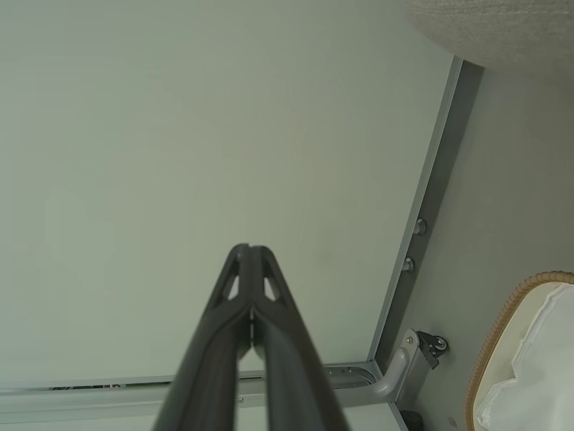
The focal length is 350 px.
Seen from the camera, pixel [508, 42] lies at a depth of 24 centimeters.
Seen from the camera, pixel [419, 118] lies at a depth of 67 centimeters.
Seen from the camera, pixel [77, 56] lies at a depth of 51 centimeters.
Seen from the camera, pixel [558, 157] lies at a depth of 54 centimeters.
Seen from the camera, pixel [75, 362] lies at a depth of 78 centimeters.
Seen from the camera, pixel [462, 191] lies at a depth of 73 centimeters.
